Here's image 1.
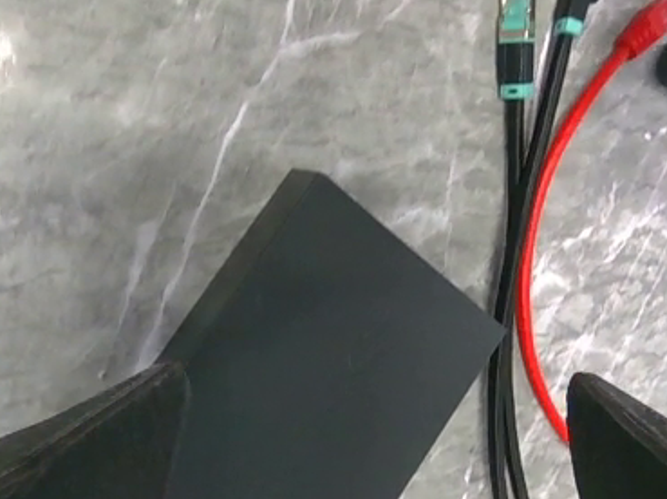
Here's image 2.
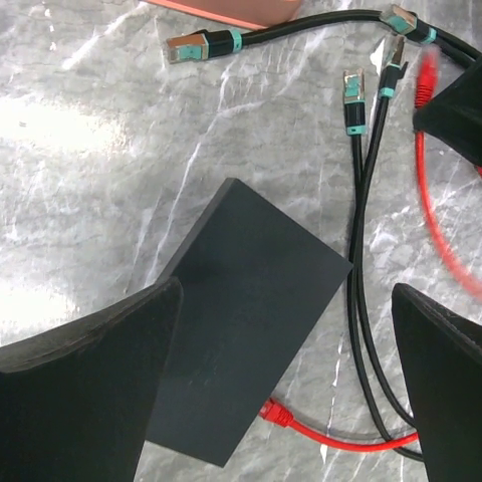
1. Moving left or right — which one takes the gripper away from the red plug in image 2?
left
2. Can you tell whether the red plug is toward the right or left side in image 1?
right
